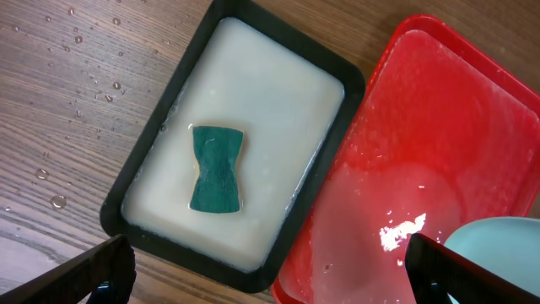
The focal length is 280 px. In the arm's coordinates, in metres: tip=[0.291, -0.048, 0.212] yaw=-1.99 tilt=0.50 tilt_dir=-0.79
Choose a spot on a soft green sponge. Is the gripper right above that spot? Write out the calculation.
Soft green sponge: pixel (216, 139)
Going straight down, the gripper lands at: (233, 184)
Offset right in the image ~ -0.018 m
Offset up in the image ~ 0.047 m
Image right, in the arm's axes = (cos(yaw), sin(yaw)) = (cos(-1.99), sin(-1.99)) = (-0.407, -0.913)
Image up, in the arm's axes = (-sin(yaw), cos(yaw)) = (0.913, -0.407)
Move = offset right * image right + offset up * image up = -0.018 * (-0.407, -0.913) + 0.047 * (0.913, -0.407) = (0.050, -0.003) m
New position = tip + move = (0.291, -0.048) + (0.050, -0.003) = (0.341, -0.051) m
Distance to move = sqrt(0.050**2 + (-0.003)**2) = 0.050 m
Lined up (within 0.02 m)? 0.050 >= 0.02, so no
